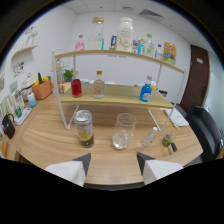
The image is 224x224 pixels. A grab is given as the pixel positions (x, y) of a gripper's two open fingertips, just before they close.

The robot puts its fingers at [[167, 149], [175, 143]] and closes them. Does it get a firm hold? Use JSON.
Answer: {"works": true}

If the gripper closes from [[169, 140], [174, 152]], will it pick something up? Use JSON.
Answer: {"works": false, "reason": "too_narrow"}

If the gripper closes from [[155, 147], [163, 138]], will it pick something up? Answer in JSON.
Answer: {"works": false, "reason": "misses"}

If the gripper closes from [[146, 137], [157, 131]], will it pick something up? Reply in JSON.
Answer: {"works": true}

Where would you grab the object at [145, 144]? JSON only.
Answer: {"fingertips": [[143, 131], [159, 140]]}

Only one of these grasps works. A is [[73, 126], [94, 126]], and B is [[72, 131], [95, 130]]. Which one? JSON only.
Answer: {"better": "A", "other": "slips"}

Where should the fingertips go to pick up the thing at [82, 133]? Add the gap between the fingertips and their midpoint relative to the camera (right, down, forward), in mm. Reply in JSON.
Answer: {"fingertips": [[72, 124], [95, 121]], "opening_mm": 75, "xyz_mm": [-89, 33, 265]}

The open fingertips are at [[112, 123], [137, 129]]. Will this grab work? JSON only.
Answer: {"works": true}

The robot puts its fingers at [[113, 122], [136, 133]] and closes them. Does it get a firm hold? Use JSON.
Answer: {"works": true}

